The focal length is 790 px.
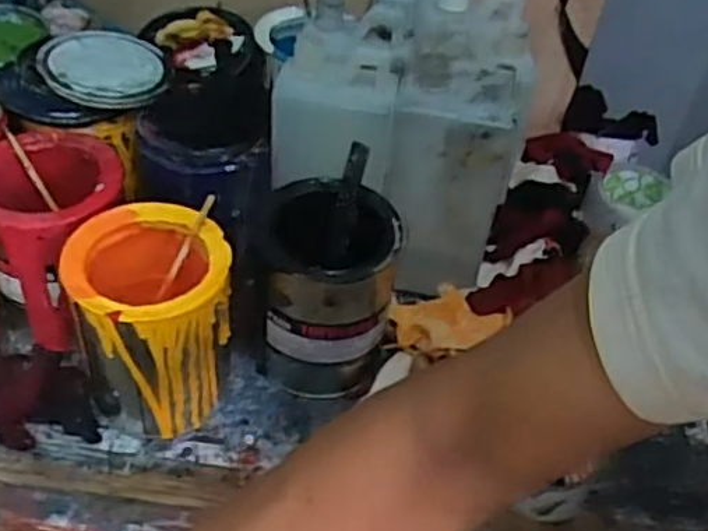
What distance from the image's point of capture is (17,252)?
0.569 meters

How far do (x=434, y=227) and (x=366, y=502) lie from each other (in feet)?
1.104

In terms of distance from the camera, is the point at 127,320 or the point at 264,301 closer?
the point at 127,320

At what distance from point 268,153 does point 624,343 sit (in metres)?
0.391

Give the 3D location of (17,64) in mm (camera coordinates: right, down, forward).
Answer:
(-267, -159, 635)

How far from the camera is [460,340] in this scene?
63.5cm

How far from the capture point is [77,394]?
61.2 cm

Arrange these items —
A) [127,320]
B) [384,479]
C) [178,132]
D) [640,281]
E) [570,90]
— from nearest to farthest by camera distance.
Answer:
1. [640,281]
2. [384,479]
3. [127,320]
4. [178,132]
5. [570,90]

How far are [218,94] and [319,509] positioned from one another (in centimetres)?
40.8

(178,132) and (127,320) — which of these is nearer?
(127,320)

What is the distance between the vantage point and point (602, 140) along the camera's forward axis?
0.833m

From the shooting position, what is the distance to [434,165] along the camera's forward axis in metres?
0.624

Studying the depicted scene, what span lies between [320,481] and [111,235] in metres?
0.292

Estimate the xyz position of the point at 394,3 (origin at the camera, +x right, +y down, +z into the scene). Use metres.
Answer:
(0.036, -0.234, 0.707)

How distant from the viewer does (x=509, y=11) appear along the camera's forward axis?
0.712 metres

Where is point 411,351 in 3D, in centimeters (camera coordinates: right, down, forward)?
(4.6, 6.9, 63.4)

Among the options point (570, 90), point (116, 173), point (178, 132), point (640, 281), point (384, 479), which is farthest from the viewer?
point (570, 90)

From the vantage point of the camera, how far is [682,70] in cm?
90.0

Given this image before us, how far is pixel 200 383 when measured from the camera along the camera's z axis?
0.579m

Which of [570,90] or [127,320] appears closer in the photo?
[127,320]

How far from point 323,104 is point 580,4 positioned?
1.139 ft

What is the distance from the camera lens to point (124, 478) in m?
0.580

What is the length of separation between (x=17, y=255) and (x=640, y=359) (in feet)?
1.473
